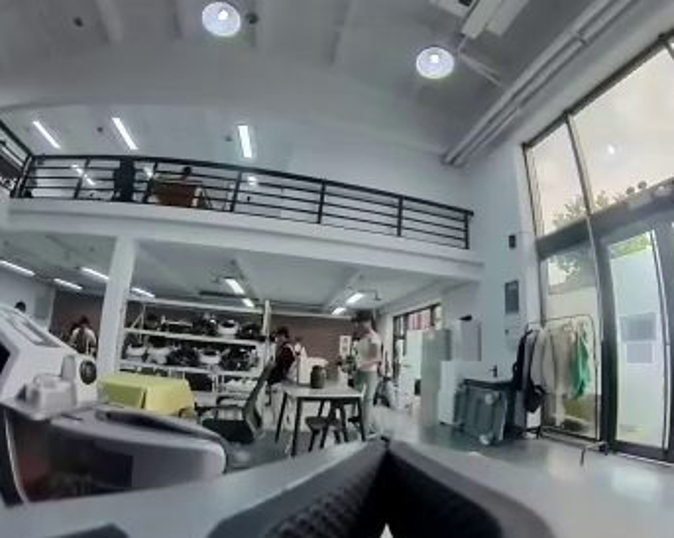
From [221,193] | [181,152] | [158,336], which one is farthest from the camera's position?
[181,152]

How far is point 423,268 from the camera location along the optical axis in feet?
14.559

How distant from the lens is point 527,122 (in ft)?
12.615

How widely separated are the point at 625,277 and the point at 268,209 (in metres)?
4.948

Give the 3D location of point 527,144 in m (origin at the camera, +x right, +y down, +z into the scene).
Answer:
(3.114, -2.184, 4.200)

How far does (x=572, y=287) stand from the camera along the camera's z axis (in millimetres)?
3097

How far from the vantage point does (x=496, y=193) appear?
452.0 centimetres

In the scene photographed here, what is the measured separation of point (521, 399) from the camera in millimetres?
3103

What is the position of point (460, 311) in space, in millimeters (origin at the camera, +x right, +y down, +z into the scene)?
(2261, 764, 5078)

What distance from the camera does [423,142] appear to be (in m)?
5.325

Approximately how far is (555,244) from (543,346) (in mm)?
1572

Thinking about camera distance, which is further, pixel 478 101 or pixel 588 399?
pixel 478 101

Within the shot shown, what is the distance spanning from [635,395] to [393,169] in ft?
16.181

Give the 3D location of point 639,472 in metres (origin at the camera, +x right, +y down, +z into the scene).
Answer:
(2.696, 1.840, 1.470)

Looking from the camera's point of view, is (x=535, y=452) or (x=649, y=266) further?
(x=535, y=452)

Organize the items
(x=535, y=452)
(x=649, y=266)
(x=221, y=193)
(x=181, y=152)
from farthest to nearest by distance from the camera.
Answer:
1. (x=181, y=152)
2. (x=221, y=193)
3. (x=535, y=452)
4. (x=649, y=266)

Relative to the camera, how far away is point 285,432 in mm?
3675

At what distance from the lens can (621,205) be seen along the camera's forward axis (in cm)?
243.9

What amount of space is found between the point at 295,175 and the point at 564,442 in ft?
17.622

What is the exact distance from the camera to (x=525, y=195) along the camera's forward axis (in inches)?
156.32

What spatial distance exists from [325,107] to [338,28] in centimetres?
140.3

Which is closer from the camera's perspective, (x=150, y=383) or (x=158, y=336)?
(x=150, y=383)

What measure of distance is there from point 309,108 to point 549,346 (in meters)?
5.332
